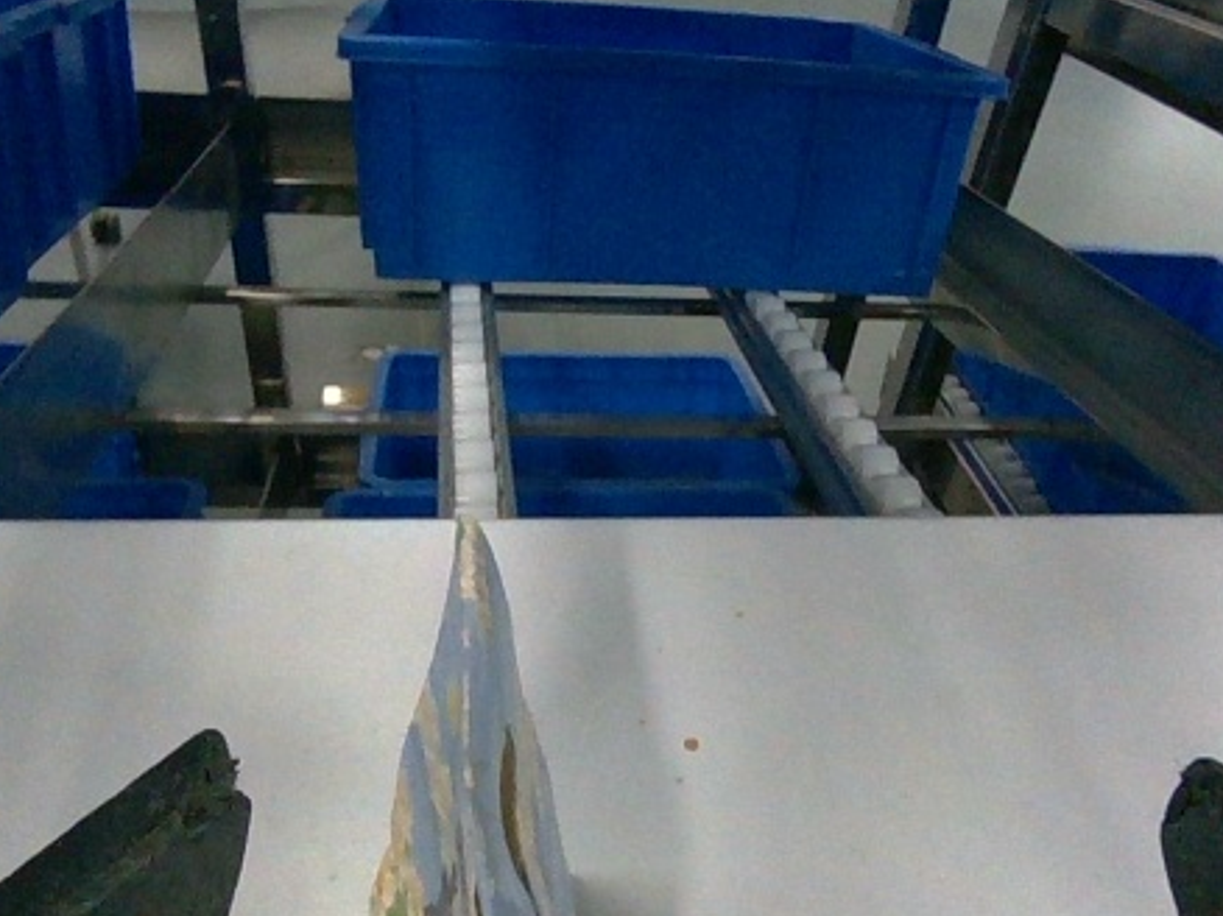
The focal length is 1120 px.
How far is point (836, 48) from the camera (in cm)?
104.0
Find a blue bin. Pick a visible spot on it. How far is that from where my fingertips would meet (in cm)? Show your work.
Where the fingertips would meet: pixel (708, 772), depth: about 10.1 cm
Blue bin: pixel (816, 196), depth: about 83.5 cm
Ahead = object depth - fingertip depth = 83.5 - 10.1 = 73.4 cm
Right of the fingertips: about 14.6 cm
Down from the fingertips: about -26.5 cm
Total distance = sqrt(ahead^2 + right^2 + down^2) = sqrt(73.4^2 + 14.6^2 + (-26.5)^2) = 79.4 cm
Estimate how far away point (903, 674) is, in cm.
41.1
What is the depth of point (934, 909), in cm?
33.9
